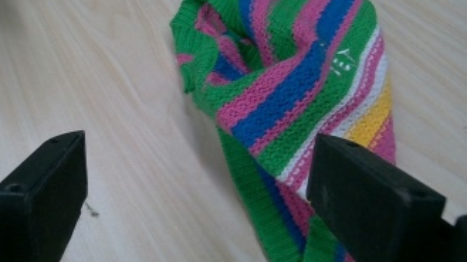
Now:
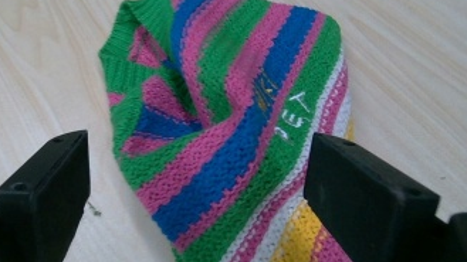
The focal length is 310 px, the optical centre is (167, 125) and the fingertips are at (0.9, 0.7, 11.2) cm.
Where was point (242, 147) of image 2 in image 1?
[310, 68]
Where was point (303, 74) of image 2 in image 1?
[347, 37]
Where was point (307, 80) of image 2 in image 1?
[351, 41]
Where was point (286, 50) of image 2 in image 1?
[332, 19]
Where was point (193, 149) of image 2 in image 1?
[267, 77]
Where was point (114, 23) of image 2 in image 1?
[181, 2]
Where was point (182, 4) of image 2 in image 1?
out of view
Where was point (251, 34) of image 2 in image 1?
[302, 9]
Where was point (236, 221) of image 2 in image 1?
[302, 130]
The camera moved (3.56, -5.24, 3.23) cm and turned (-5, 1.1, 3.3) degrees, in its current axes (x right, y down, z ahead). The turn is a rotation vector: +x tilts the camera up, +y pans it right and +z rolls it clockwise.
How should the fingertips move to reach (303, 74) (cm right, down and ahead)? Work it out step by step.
Same point in image 1: (347, 37)
Lens distortion: small
Without the rotation = (347, 37) rotated by (5, -1.1, -3.3) degrees = (338, -2)
Disparity in y = -2 - 74 = -76 px
Pixels from centre = -2 - 125 = -127 px
Depth = (focal length × move down - pixels from centre × move ahead) / disparity = (310 × (-5.24) - (-127) × 3.23) / (-76) = (-1624.4 - (-410.21)) / (-76) = -1214.19 / (-76) = 16.0 cm
Right of the camera = (x - centre x) × depth / focal length = (303 - 167) × 16.0 / 310 = 7.0 cm
Down from the camera = (y - centre y) × depth / focal length = (74 - 125) × 16.0 / 310 = -2.6 cm
Offset = (right, down, depth) - fingertips = (7.0, -2.6, 16.0) - (0.9, 0.7, 11.2) = (6.1, -3.3, 4.8) cm
If I closed now, would that point be between the fingertips? no
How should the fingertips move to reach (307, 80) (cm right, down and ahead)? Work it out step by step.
Same point in image 1: (351, 41)
Lens distortion: small
Without the rotation = (351, 41) rotated by (5, -1.1, -3.3) degrees = (342, 2)
Disparity in y = 2 - 80 = -78 px
Pixels from centre = 2 - 125 = -123 px
Depth = (focal length × move down - pixels from centre × move ahead) / disparity = (310 × (-5.24) - (-123) × 3.23) / (-78) = (-1624.4 - (-397.29)) / (-78) = -1227.11 / (-78) = 15.7 cm
Right of the camera = (x - centre x) × depth / focal length = (307 - 167) × 15.7 / 310 = 7.1 cm
Down from the camera = (y - centre y) × depth / focal length = (80 - 125) × 15.7 / 310 = -2.3 cm
Offset = (right, down, depth) - fingertips = (7.1, -2.3, 15.7) - (0.9, 0.7, 11.2) = (6.2, -3.0, 4.5) cm
If I closed now, would that point be between the fingertips? no
